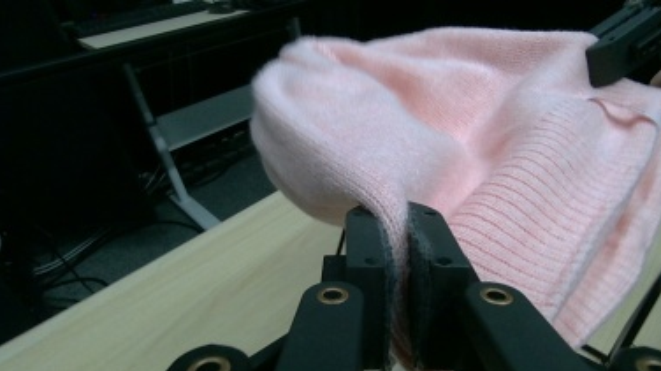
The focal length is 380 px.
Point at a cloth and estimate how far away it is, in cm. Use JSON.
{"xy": [454, 118], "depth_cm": 19.5}
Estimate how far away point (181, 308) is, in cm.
37.7
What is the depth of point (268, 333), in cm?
34.6
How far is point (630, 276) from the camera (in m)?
0.154
